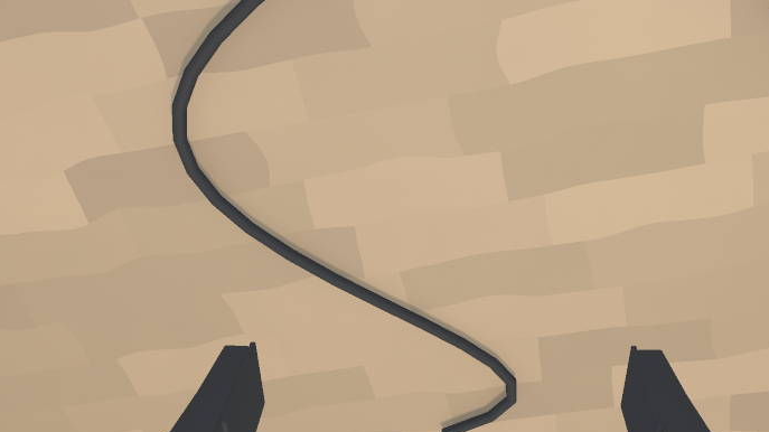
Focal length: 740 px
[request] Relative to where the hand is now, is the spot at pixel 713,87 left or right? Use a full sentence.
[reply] With respect to the fingers, the spot at pixel 713,87 is located on the right.
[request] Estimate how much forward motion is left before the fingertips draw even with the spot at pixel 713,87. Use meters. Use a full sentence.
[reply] The forward offset of the spot at pixel 713,87 from the gripper's fingertips along the gripper's axis is 0.10 m.
